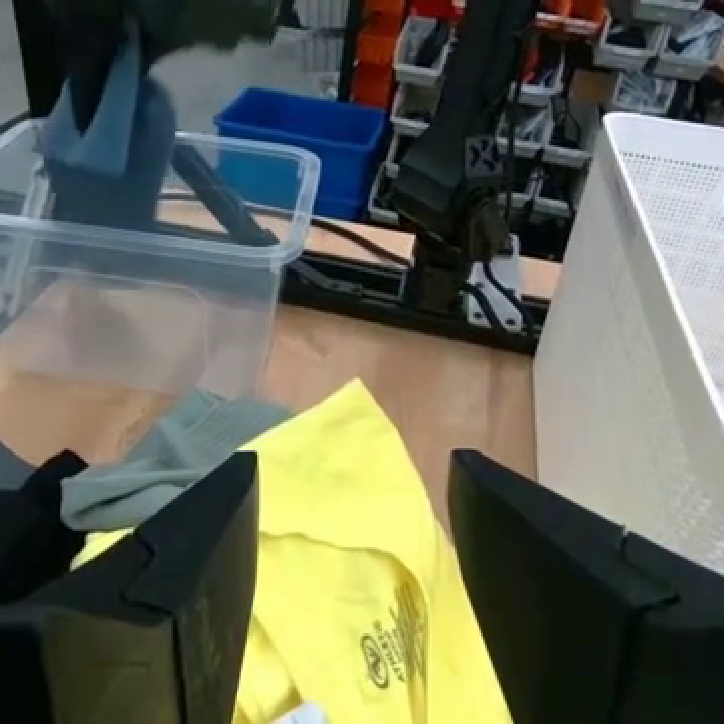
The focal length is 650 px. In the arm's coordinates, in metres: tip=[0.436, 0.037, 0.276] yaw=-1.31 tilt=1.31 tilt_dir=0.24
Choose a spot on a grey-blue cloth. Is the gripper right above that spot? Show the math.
Grey-blue cloth: at (113, 495)
Going straight down, the gripper lands: below the picture
Offset right in the picture ≈ -0.094 m
Offset up in the picture ≈ 0.181 m
Picture right, in the arm's axes = (cos(yaw), sin(yaw)) = (cos(-1.31), sin(-1.31)) = (0.258, -0.966)
Picture up, in the arm's axes = (-sin(yaw), cos(yaw)) = (0.966, 0.258)
Move = offset right · picture right + offset up · picture up = -0.094 · (0.258, -0.966) + 0.181 · (0.966, 0.258) = (0.151, 0.138) m
Target = tip + move = (0.436, 0.037) + (0.151, 0.138) = (0.587, 0.175) m
Distance to move = √(0.151² + 0.138²) = 0.205 m
Lined up (within 0.02 m)? 0.205 ≥ 0.02, so no
